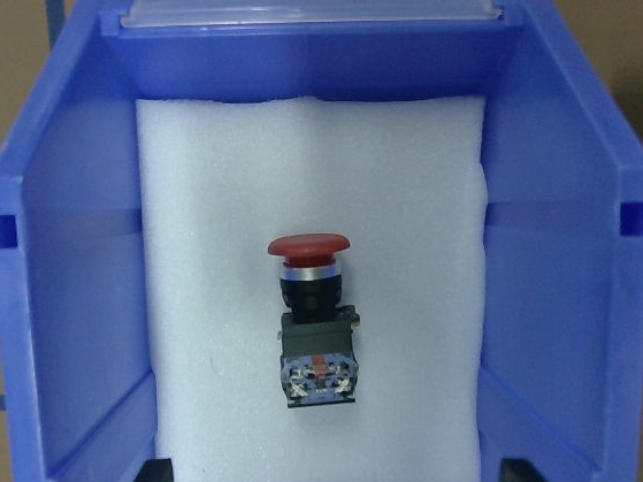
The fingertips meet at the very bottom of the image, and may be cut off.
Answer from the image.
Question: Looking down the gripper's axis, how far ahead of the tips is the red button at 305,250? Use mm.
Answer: About 85 mm along the axis.

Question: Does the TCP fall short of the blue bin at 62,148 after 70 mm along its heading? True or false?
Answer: False.

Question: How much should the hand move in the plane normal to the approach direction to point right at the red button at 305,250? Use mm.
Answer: It's 10 mm left and 61 mm up.

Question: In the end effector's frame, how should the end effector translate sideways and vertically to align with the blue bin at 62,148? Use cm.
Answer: Move the gripper 9.6 cm left and 10.0 cm up.

